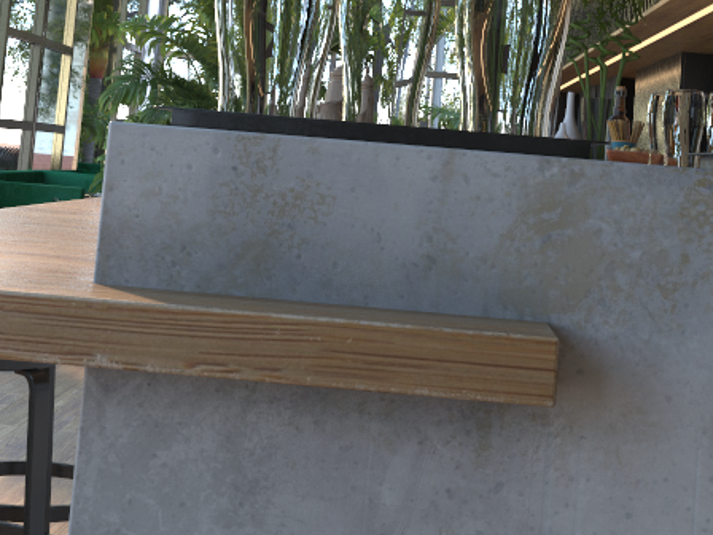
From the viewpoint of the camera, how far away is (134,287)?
1.33m

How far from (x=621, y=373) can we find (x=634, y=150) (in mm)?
2870

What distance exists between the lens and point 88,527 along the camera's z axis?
135 centimetres

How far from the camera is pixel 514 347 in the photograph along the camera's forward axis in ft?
3.94

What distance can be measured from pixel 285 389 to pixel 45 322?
0.24 m

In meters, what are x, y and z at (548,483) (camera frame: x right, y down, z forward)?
(0.17, 0.19, 1.33)

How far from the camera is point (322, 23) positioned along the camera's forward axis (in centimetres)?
146

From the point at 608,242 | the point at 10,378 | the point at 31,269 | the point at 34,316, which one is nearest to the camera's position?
the point at 34,316

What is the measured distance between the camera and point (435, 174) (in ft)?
4.30

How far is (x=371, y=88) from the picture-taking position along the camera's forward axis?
1.39 meters

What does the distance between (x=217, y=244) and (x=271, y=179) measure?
0.08 metres

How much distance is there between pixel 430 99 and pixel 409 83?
565 inches

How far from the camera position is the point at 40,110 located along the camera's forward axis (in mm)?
11590

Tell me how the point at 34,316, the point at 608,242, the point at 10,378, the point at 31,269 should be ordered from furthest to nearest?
1. the point at 10,378
2. the point at 31,269
3. the point at 608,242
4. the point at 34,316

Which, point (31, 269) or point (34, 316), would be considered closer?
point (34, 316)

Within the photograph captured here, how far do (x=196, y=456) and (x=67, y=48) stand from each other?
10618 millimetres

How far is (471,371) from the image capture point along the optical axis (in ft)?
3.95

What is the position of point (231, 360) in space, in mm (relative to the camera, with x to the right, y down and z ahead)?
(-104, 75, 1214)

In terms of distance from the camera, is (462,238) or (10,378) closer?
(462,238)

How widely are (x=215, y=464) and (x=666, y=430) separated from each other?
0.41 meters

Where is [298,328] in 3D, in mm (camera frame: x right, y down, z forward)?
(-48, 49, 1209)

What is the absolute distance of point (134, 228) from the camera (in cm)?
133
